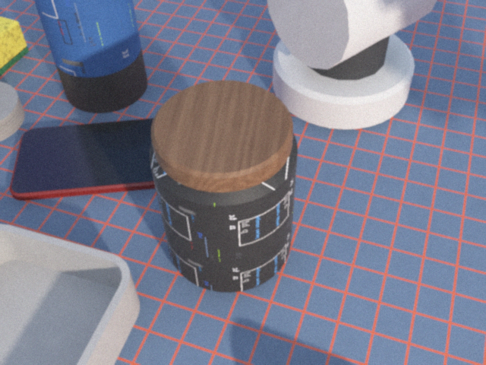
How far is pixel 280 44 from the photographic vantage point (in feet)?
1.644

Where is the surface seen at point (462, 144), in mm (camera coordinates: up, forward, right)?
(32, 463, 181)

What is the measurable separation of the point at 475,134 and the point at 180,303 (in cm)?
28.2

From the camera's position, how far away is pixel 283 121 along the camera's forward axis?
315 millimetres

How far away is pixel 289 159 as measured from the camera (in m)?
0.318

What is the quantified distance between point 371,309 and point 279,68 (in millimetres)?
221

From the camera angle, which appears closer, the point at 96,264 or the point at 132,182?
the point at 96,264

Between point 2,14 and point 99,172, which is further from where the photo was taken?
point 2,14

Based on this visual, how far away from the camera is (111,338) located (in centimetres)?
33.2

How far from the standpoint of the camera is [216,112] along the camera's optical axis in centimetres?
32.1

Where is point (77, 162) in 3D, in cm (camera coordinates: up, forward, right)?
(1.6, 44.8, -13.2)

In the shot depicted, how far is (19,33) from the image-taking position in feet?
1.773

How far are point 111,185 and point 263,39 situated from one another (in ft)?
0.765

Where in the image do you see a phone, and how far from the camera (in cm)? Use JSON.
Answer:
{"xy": [83, 160], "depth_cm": 44.9}

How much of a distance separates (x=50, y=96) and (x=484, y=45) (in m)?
0.418

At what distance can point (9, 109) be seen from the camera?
47.6cm

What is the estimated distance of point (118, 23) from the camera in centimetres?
44.5

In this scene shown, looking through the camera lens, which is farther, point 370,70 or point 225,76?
point 225,76
